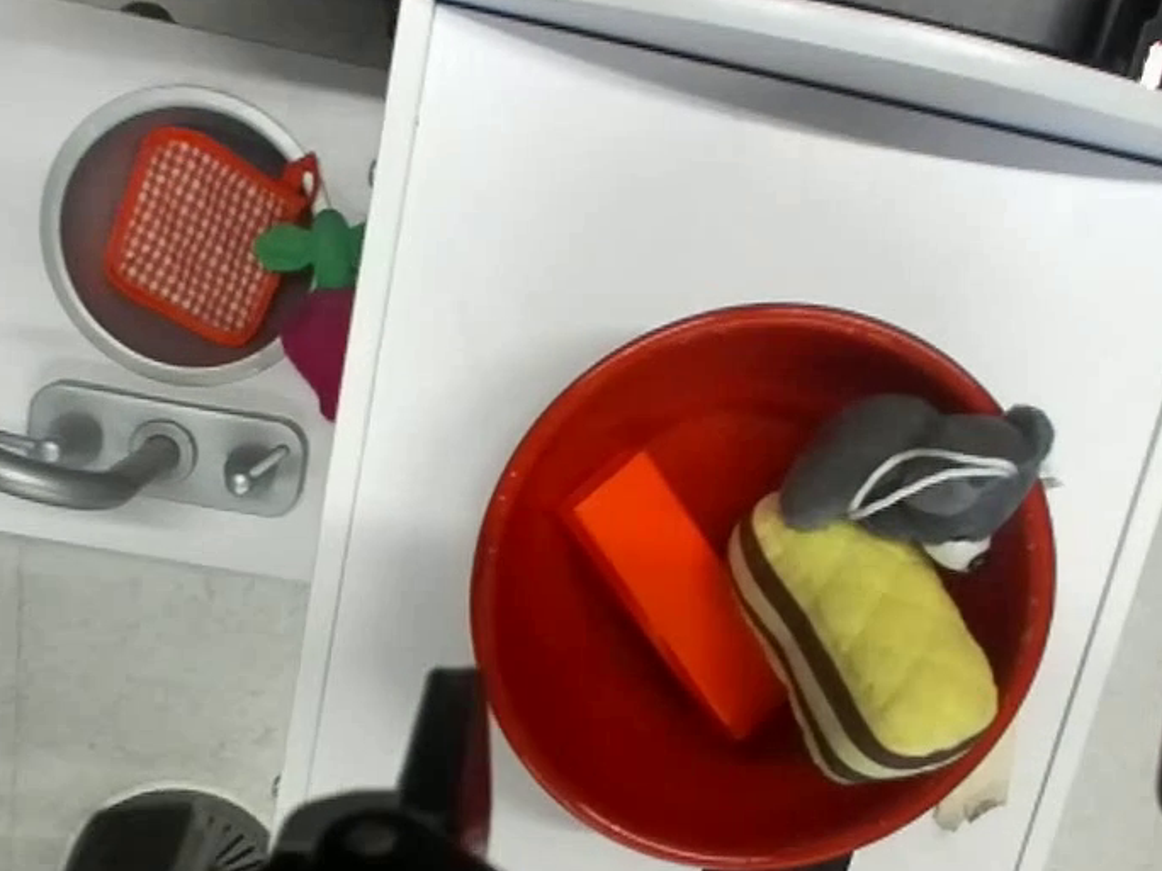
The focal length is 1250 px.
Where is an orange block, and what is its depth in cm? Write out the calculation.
Position in the image: (670, 590)
Endpoints: (602, 480), (766, 714)
Apparent span = √((766 - 602)² + (714 - 480)²) = 286 px
Physical span ≈ 9.1 cm
Depth = focal length × physical span / apparent span = 1250 × 9.1 / 286 = 39.8 cm
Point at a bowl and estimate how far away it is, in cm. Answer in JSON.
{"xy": [610, 717], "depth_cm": 38.9}
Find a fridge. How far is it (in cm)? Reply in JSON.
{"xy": [542, 191], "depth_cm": 35.7}
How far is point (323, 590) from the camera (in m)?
0.38
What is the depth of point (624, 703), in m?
0.39
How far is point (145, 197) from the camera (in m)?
0.73
